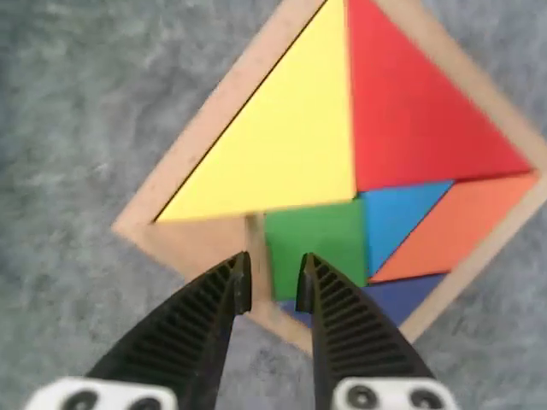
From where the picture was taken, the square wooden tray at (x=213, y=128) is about 13.9 centimetres away.
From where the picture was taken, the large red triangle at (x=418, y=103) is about 14.9 centimetres away.
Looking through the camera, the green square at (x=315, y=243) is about 15.5 centimetres away.
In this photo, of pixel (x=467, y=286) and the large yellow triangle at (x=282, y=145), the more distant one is pixel (x=467, y=286).
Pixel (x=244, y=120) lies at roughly 13.9 centimetres from the camera.
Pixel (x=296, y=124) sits 14.2 centimetres from the camera.
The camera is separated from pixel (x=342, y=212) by 15.4 centimetres.
